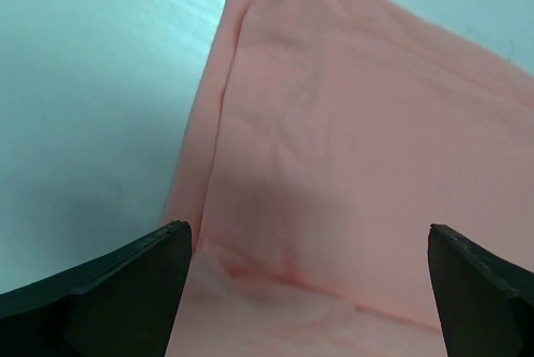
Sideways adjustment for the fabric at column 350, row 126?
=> right 0.8 inches
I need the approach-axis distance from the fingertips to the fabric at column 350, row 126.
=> 3.7 inches
